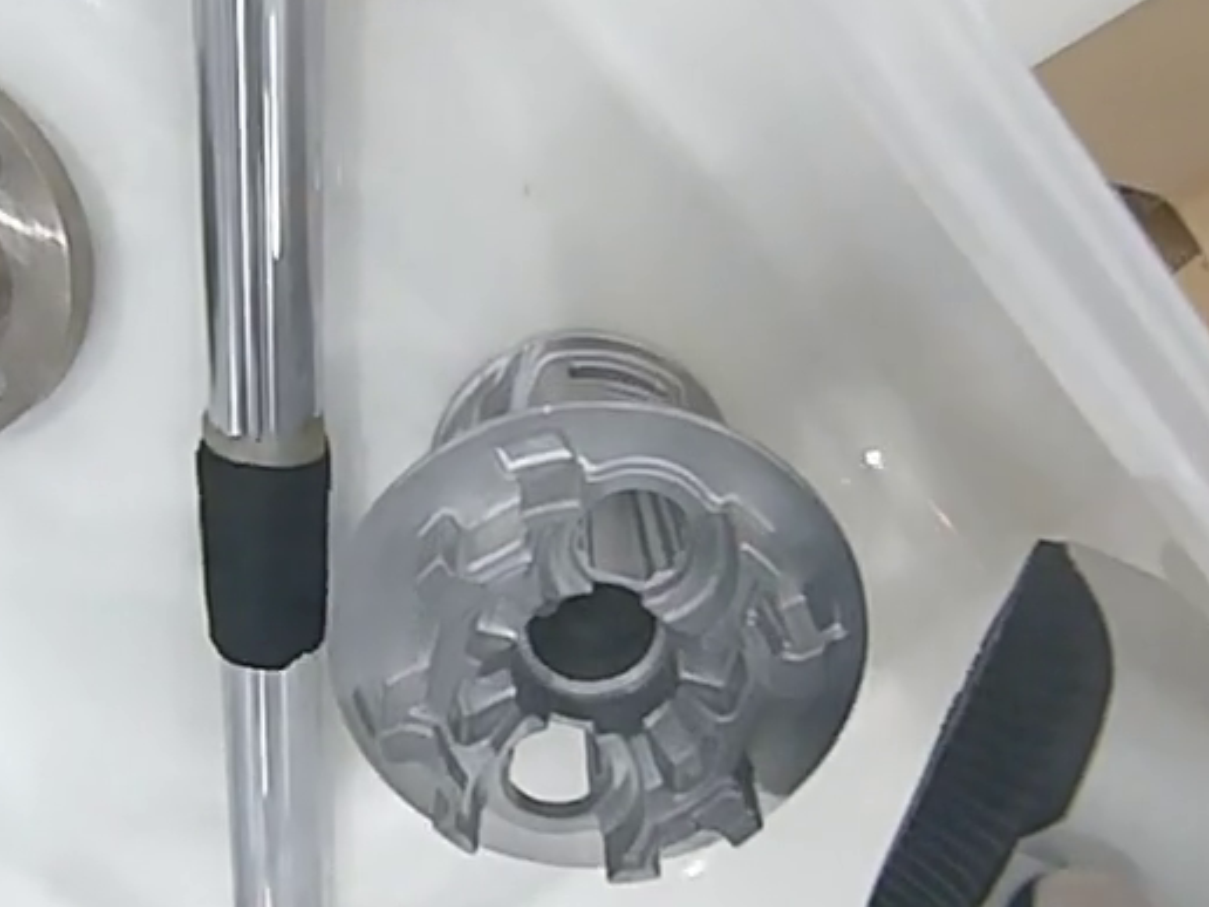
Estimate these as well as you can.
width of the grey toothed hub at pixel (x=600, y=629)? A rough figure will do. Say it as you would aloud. five centimetres
